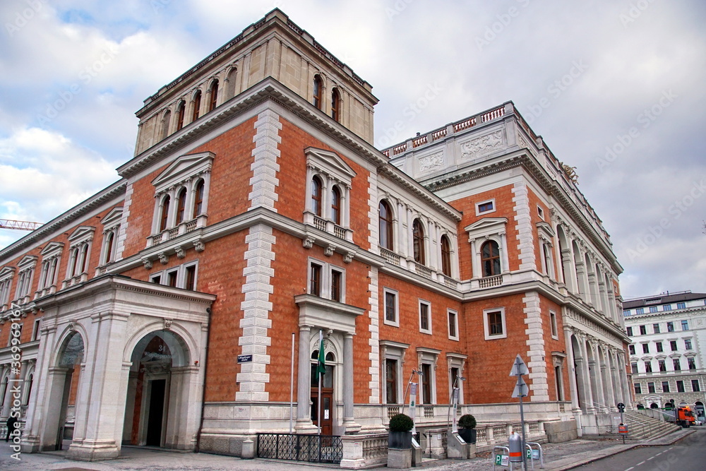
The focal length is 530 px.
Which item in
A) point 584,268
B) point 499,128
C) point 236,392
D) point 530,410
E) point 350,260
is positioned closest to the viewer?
point 236,392

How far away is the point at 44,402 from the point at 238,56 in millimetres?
17546

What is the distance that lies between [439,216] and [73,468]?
85.8 feet

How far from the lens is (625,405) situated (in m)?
46.4

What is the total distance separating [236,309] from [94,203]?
20.3 m

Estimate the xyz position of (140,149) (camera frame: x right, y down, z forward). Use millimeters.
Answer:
(-12434, -5031, 31016)

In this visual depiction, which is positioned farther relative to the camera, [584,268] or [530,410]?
[584,268]

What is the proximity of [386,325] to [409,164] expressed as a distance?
674 inches

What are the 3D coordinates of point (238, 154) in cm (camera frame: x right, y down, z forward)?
(-510, -361, 2362)

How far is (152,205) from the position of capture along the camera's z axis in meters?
28.1

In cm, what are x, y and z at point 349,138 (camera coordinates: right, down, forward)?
(-20, -495, 2716)

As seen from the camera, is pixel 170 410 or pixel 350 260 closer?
pixel 170 410

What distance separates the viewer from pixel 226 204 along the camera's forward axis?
915 inches

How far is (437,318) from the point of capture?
32.8m

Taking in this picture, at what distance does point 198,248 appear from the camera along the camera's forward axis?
23547mm

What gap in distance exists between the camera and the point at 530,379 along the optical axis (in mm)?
31453

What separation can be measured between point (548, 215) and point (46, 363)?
1269 inches

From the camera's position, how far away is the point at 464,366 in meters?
33.9

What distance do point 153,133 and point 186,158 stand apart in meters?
5.60

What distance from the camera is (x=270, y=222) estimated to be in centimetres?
2144

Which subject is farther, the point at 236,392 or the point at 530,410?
the point at 530,410

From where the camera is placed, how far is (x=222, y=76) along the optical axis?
26828 mm

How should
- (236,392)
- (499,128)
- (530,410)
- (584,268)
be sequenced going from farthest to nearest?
(584,268) → (499,128) → (530,410) → (236,392)
